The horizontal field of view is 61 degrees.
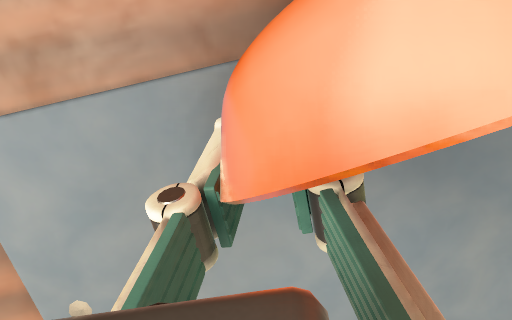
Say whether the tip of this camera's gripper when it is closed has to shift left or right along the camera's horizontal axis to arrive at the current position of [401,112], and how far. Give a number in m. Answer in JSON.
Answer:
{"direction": "right", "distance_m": 0.019}

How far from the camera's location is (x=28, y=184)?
217mm

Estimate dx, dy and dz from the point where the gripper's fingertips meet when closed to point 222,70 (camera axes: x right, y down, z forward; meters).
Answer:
(-0.019, -0.040, 0.034)

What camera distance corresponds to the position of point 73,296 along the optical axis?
0.25 meters

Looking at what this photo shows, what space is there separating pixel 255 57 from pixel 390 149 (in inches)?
1.70

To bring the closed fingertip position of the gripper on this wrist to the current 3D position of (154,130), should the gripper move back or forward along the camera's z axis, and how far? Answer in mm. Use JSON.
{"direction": "forward", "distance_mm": 42}

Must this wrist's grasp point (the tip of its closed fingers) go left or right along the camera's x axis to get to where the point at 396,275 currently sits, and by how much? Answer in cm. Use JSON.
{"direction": "right", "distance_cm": 2.5}

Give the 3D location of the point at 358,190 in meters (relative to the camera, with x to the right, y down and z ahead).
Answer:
(0.029, 0.009, 0.122)

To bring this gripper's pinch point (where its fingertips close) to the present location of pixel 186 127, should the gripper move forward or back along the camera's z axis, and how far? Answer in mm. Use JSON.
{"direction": "forward", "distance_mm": 43}

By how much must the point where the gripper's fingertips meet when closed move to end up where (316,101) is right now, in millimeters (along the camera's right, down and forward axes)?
(8, -7, -97)

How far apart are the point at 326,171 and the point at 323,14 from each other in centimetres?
2.8

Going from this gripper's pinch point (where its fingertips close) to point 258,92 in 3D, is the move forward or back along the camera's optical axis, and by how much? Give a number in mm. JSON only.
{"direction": "back", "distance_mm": 80}

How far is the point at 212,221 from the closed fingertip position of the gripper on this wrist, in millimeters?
39

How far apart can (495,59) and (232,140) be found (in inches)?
2.43

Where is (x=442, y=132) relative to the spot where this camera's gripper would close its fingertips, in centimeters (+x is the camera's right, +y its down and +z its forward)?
(2.3, -0.1, -11.3)

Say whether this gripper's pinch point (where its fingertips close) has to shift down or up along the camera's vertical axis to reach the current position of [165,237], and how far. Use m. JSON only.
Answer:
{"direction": "down", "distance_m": 0.023}

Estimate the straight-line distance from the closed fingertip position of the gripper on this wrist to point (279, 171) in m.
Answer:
0.09

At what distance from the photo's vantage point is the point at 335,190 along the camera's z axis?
119 millimetres

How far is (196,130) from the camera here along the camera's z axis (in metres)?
0.22

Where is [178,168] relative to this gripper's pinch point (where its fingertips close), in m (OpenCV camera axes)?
(-0.043, 0.007, 0.052)
